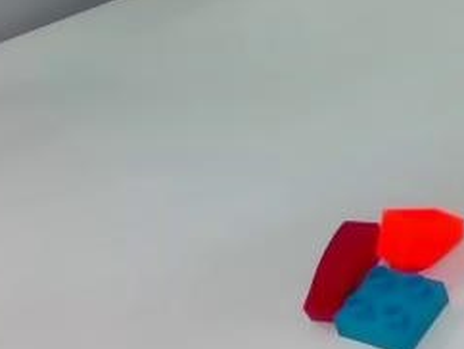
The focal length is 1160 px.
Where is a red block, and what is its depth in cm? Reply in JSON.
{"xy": [349, 257], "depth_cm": 46.0}
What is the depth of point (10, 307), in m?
0.519
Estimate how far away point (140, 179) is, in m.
0.577
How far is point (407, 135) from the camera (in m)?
0.540
